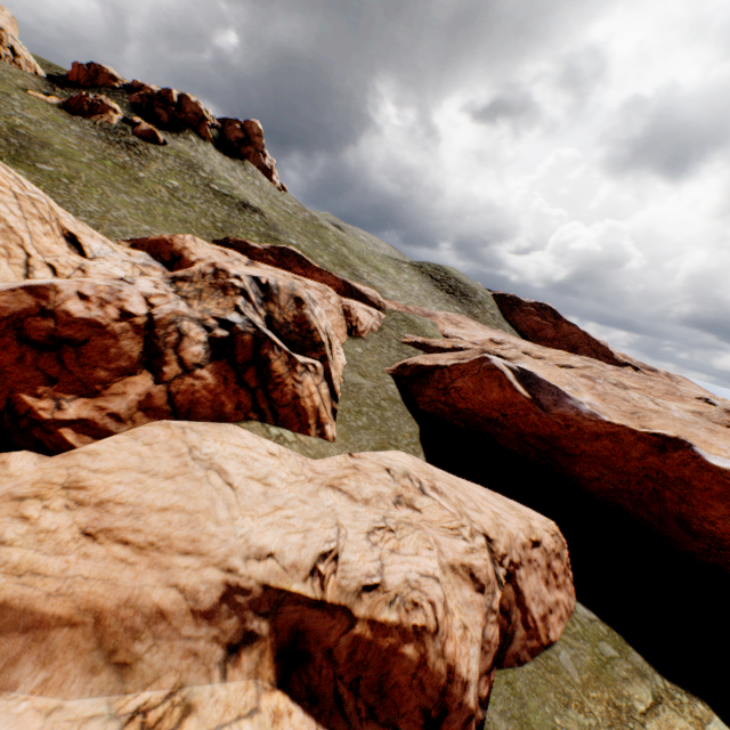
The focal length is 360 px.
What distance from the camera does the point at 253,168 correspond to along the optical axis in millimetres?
62438

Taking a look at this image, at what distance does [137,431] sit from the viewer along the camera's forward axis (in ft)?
38.7

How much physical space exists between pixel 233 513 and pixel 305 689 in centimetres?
445

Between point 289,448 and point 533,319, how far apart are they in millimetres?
60896

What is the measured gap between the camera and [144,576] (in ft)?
27.3

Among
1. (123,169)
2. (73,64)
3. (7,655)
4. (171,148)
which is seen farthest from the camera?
(73,64)

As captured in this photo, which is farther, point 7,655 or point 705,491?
point 705,491

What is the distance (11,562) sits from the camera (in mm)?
7605

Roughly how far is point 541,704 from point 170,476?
45.4ft

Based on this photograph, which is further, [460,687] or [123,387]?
[123,387]

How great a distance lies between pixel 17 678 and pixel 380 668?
698 centimetres

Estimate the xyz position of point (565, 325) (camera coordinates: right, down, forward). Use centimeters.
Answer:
(3476, -683, 6338)

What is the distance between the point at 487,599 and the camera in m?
11.3

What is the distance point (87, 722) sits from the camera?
6.40 meters

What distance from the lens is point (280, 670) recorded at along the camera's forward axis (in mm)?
7945

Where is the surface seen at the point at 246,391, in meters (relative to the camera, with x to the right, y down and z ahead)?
(-4.93, 1.12, 15.26)

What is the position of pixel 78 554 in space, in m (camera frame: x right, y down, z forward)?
(-6.40, 4.24, 8.14)

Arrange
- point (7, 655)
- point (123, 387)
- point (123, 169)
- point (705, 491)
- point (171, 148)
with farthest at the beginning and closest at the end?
point (171, 148) → point (123, 169) → point (705, 491) → point (123, 387) → point (7, 655)

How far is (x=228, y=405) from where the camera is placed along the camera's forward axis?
14547 millimetres

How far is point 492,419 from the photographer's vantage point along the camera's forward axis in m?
24.3

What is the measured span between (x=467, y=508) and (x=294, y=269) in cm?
2835

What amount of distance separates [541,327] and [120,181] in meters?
63.2

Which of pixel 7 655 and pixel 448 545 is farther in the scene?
pixel 448 545
